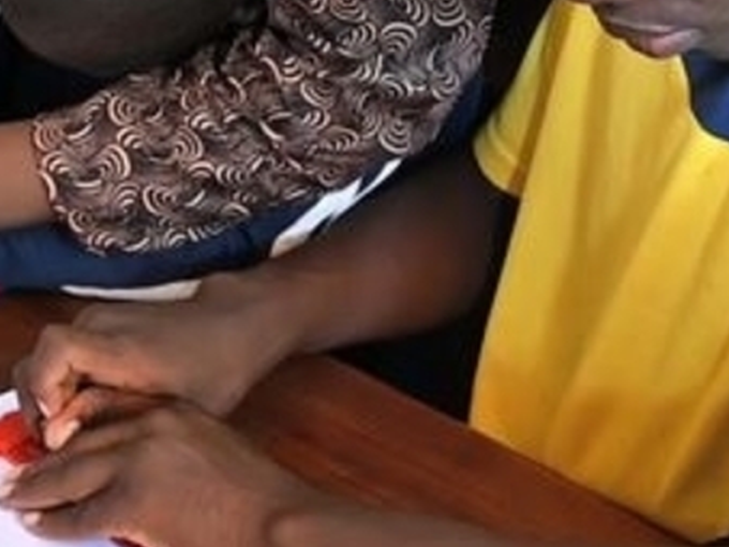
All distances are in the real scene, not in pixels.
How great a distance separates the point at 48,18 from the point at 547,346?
341 mm

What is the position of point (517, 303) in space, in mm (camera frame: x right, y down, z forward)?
(87, 16, 1116)

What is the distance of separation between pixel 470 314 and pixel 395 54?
237 millimetres

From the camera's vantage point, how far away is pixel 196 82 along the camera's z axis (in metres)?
1.04

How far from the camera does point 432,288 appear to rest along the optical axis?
45.4 inches

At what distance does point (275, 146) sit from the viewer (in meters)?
1.04

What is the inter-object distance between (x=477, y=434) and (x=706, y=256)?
157 mm

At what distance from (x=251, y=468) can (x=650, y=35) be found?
0.27 m

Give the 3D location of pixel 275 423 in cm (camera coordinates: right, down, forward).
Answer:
(-5, 8, 103)

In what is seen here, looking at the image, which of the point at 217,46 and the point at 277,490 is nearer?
the point at 277,490

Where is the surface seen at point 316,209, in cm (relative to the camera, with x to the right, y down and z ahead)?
(-3, -4, 114)

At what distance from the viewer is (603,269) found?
1063mm

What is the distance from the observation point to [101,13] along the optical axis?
1.00 metres

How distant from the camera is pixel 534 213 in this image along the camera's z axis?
3.59 ft

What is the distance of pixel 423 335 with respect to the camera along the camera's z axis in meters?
1.20

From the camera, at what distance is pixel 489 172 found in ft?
3.72

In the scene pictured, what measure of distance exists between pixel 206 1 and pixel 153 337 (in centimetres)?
19

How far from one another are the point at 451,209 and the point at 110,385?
279 millimetres

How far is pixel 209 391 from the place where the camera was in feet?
3.27
